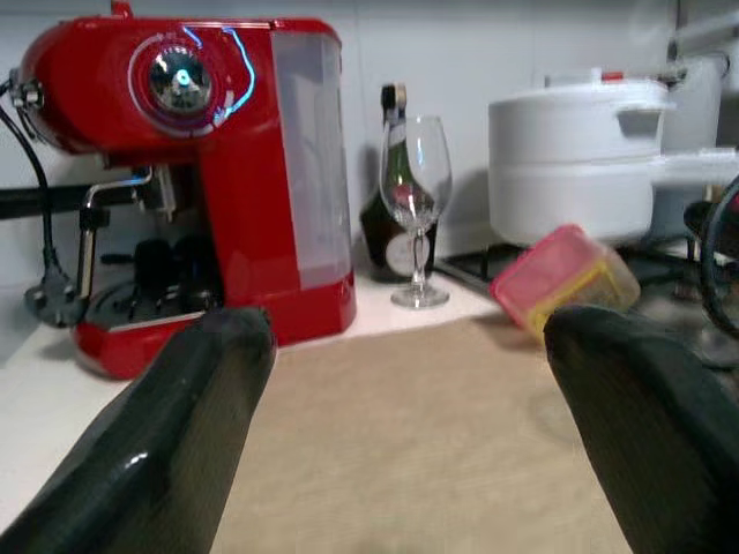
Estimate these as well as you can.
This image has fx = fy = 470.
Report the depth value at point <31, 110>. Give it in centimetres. The depth is 33.9 centimetres.
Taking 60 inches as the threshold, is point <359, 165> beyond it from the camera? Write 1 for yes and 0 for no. 0
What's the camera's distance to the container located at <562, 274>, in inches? I'd estimate 14.0 inches.
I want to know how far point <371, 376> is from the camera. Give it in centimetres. Looks like 35.0 centimetres.
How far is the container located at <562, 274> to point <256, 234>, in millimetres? Around 246 millimetres.
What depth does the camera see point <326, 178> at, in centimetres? Roughly 40.6 centimetres from the viewpoint.
